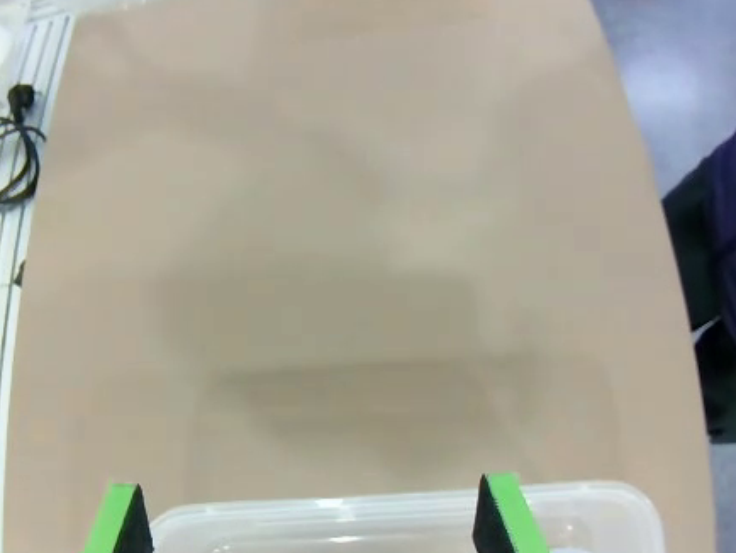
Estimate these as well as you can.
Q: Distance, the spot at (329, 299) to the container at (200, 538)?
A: 8.5 inches.
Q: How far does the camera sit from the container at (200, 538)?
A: 14.8 inches.
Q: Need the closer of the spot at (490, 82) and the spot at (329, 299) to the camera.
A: The spot at (329, 299).
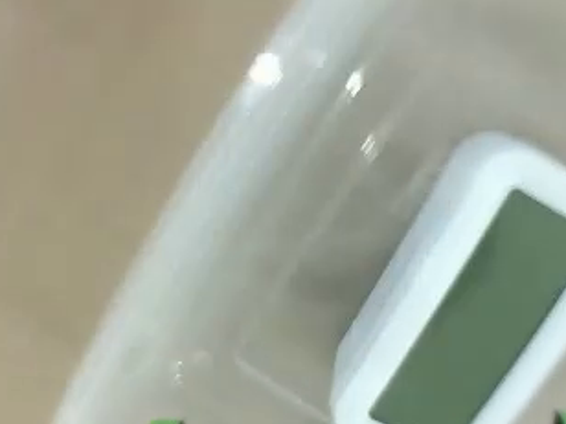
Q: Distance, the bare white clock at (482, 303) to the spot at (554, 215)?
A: 1.7 inches.
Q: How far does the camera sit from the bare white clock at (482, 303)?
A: 9.5 inches.
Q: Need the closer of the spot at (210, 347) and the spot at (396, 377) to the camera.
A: The spot at (396, 377).
